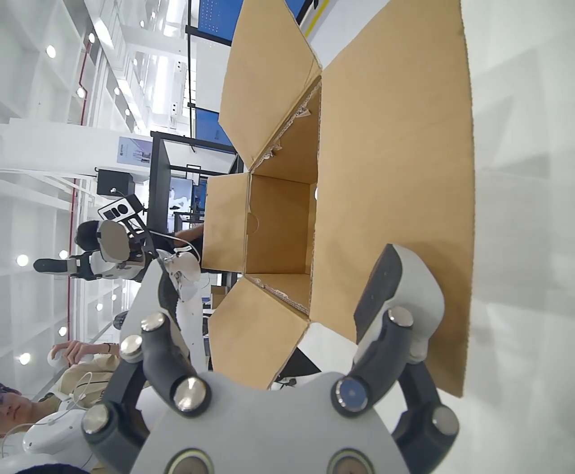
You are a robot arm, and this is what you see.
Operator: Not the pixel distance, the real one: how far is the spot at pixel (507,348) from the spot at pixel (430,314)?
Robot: 190 millimetres.
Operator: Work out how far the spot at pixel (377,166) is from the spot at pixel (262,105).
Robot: 228 millimetres.
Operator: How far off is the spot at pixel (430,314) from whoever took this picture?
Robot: 78 millimetres.
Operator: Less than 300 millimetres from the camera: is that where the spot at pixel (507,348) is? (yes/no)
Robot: Yes.
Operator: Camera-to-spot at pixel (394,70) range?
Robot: 130 millimetres.
